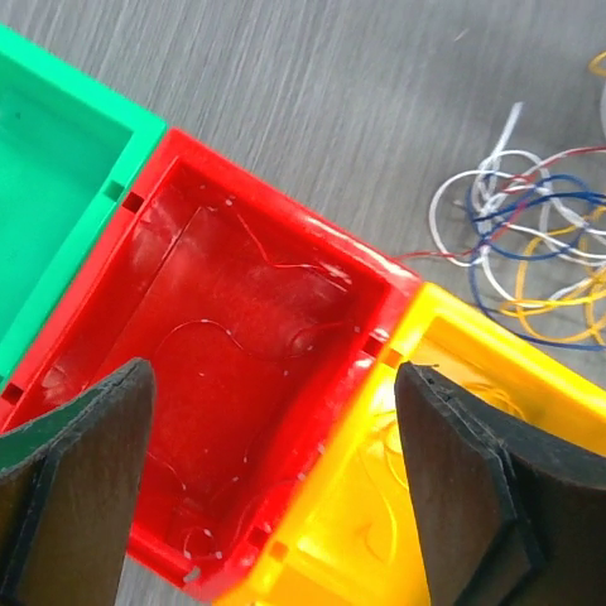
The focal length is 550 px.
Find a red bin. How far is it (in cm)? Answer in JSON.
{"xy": [227, 287], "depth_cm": 29.5}
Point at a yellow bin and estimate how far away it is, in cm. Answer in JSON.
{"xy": [338, 558], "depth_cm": 29.2}
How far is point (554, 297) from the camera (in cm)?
30.6
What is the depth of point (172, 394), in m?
0.293
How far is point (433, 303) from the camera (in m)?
0.221
